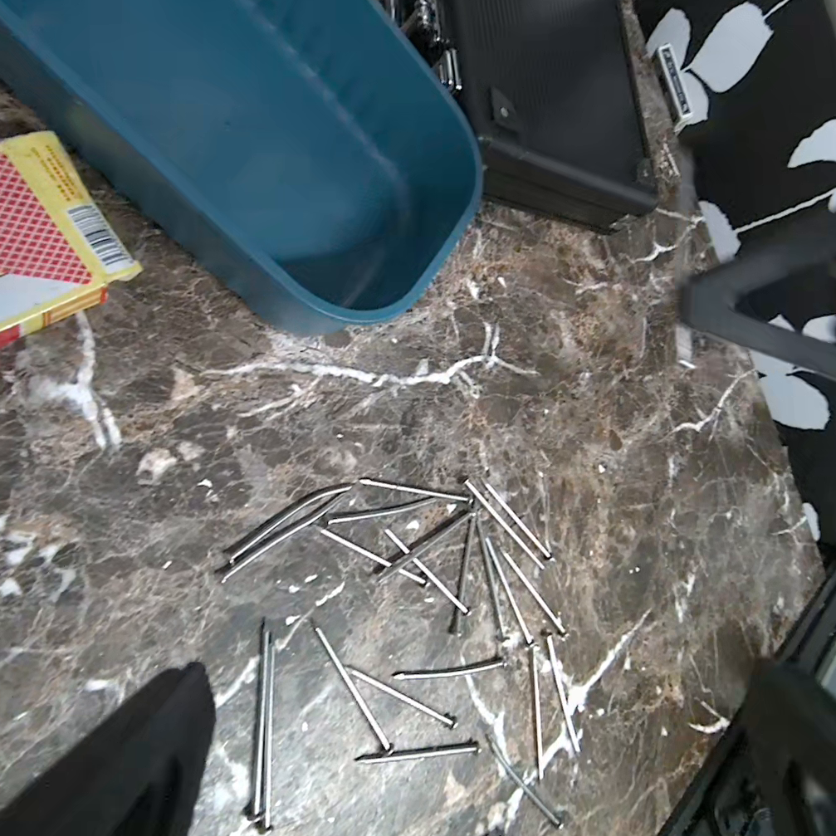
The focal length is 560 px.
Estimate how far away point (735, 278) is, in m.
0.192
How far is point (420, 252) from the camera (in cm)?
34.4
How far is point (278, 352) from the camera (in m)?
0.298
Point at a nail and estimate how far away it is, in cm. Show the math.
Position in the image: (315, 623)
Opposite edges: (312, 622), (389, 751)
Span in pixels = sqrt((389 - 312)**2 + (751 - 622)**2) = 150 px
True span ~ 7.3 cm
Depth = focal length * true span / span in pixels = 560 * 7.3 / 150 = 27.3 cm
